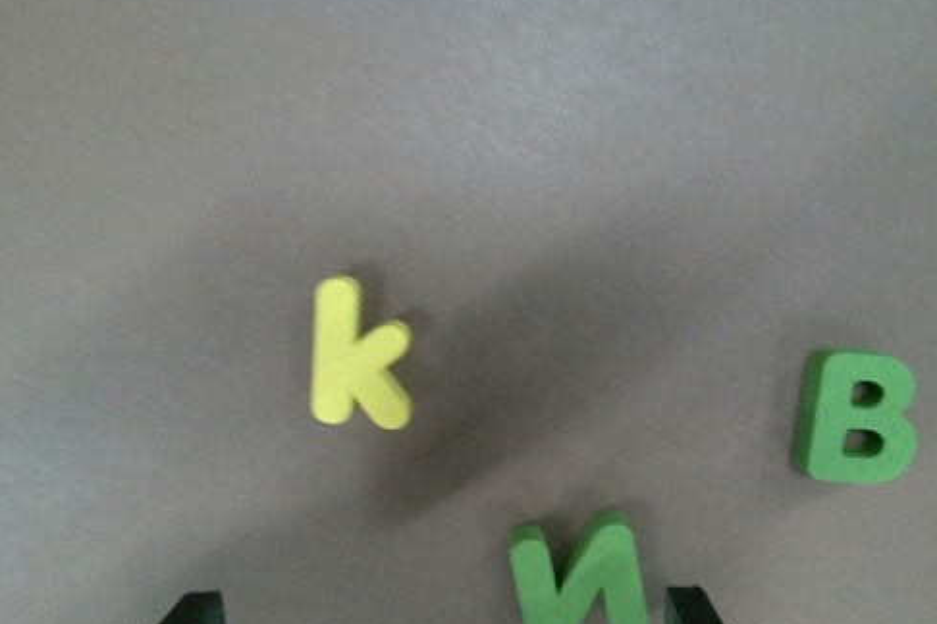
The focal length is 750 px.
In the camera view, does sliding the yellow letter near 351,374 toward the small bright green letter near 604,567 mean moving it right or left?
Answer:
right
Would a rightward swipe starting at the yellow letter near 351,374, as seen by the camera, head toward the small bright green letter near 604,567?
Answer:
yes
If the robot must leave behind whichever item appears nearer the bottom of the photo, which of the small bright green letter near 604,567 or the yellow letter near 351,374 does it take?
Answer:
the yellow letter
